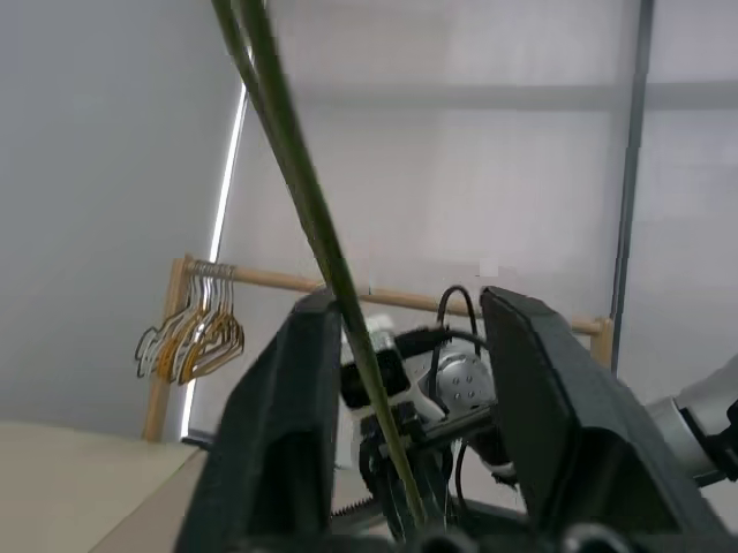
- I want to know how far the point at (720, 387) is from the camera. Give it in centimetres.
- 32.4 centimetres
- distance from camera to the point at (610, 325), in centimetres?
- 81.3 centimetres
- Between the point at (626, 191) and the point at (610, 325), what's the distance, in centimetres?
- 55.1 centimetres
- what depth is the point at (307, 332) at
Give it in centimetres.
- 7.7 centimetres
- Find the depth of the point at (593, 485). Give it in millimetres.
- 75 millimetres
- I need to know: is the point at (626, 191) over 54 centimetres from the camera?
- yes
